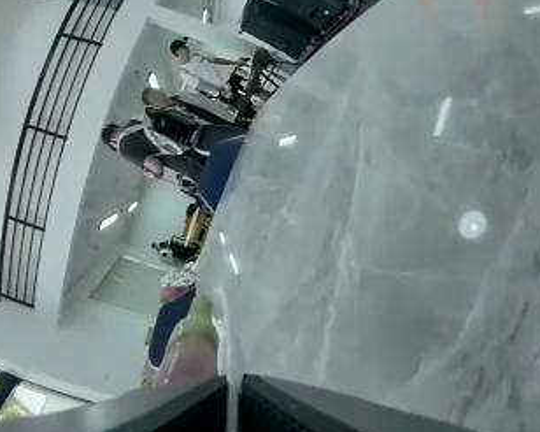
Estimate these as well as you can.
The picture puts the surface at (169, 244) at a depth of 7.52 m.
In this image, the depth of the surface at (97, 371) is roughly 3.03 m.
The surface at (60, 194) sits 3.24 m from the camera.
